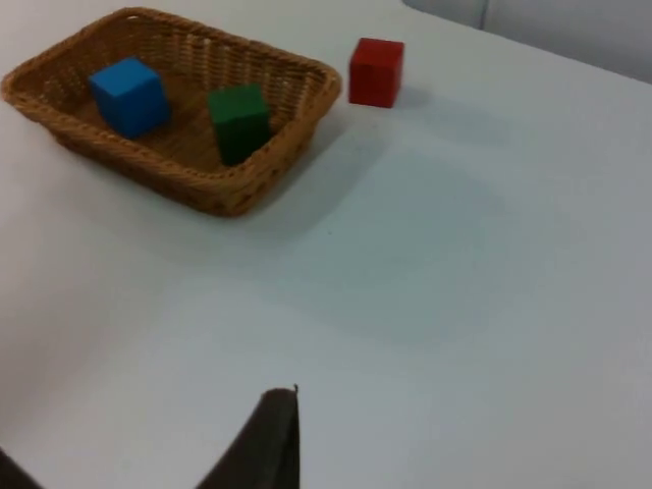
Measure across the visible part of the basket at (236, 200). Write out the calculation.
Physical size ≈ 28.0 cm
Edge pixels: (53, 45), (302, 155)
Size in the image = sqrt((302 - 53)^2 + (155 - 45)^2) = 272 px
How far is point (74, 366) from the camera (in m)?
0.457
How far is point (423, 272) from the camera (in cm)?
50.9
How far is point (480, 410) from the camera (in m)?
0.426
